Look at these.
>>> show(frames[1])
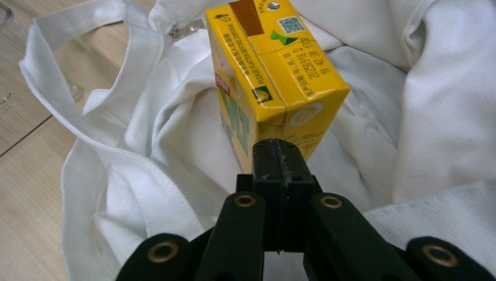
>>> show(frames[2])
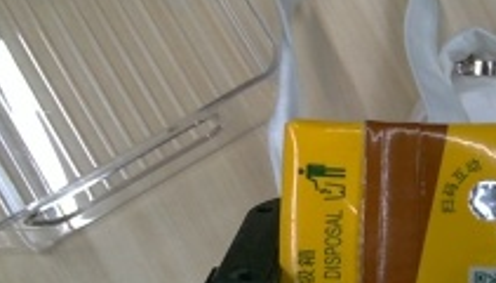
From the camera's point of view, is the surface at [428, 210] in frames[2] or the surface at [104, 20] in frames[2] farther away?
surface at [104, 20] in frames[2]
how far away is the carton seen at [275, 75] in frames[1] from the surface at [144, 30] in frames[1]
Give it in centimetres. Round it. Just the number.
12
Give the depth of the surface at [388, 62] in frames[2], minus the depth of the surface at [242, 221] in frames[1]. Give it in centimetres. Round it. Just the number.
21
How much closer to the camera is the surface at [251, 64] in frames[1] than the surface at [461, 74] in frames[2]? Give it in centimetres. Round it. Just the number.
15
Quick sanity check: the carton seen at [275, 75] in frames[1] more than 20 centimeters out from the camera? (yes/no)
No
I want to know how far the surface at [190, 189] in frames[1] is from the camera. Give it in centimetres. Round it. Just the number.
17
